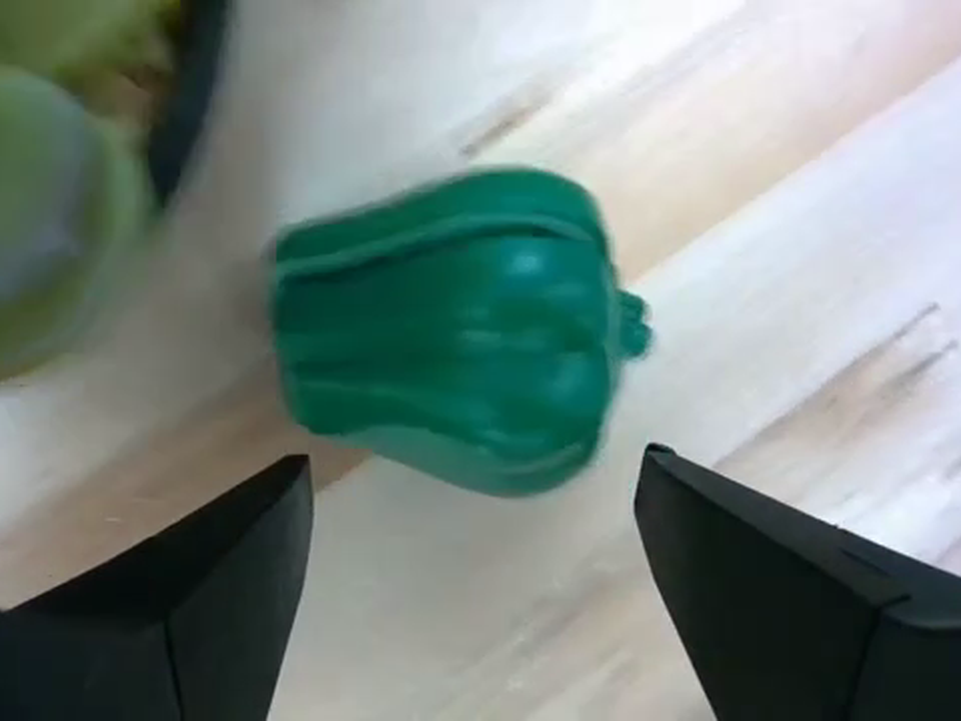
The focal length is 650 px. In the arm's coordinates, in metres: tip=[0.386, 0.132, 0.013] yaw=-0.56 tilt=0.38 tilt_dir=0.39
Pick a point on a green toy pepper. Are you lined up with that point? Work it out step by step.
Green toy pepper: pixel (455, 331)
Going straight down, the gripper lands at: (470, 480)
Gap right in the picture ≈ -0.010 m
Gap up in the picture ≈ 0.025 m
Picture right, in the arm's axes = (cos(yaw), sin(yaw)) = (cos(-0.56), sin(-0.56)) = (0.847, -0.531)
Picture up, in the arm's axes = (-sin(yaw), cos(yaw)) = (0.531, 0.847)
Move = gap right * picture right + gap up * picture up = -0.010 * (0.847, -0.531) + 0.025 * (0.531, 0.847) = (0.005, 0.026) m
New position = tip + move = (0.386, 0.132) + (0.005, 0.026) = (0.391, 0.158) m
Length of the move = sqrt(0.005^2 + 0.026^2) = 0.026 m
Lined up (within 0.02 m)? 0.026 >= 0.02, so no
